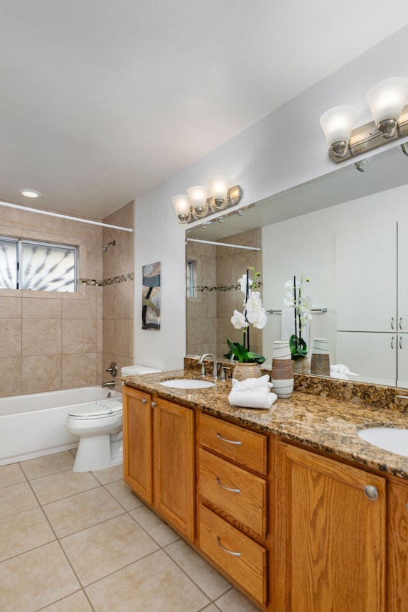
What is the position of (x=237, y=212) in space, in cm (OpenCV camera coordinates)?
(22, -61, 216)

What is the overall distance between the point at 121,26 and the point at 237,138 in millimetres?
970

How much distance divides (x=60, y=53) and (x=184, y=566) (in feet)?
8.27

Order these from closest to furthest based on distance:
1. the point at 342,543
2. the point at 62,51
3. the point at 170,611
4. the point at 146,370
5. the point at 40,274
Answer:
the point at 342,543
the point at 170,611
the point at 62,51
the point at 146,370
the point at 40,274

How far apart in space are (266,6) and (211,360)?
191 cm

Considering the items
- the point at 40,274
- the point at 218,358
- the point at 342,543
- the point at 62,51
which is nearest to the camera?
the point at 342,543

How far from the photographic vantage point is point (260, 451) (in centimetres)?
121

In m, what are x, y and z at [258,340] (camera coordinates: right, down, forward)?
(0.34, 0.22, 2.02)

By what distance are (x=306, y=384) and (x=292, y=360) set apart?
15 centimetres

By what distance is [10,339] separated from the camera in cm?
332

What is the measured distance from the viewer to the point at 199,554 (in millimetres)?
1618

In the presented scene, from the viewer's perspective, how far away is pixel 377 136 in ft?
4.81

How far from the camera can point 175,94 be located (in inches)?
71.8

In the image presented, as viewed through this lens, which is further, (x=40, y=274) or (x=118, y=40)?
(x=40, y=274)

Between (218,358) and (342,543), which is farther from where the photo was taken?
(218,358)

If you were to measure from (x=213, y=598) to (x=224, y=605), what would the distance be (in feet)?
0.19

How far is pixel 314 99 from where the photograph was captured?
173cm

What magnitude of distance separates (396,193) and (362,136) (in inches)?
12.3

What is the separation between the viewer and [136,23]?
139 centimetres

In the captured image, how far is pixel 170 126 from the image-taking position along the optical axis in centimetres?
210

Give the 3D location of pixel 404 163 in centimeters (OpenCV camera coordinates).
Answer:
(85, -60, 141)

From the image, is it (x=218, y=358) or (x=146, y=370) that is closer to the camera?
(x=218, y=358)

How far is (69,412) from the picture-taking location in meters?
2.71
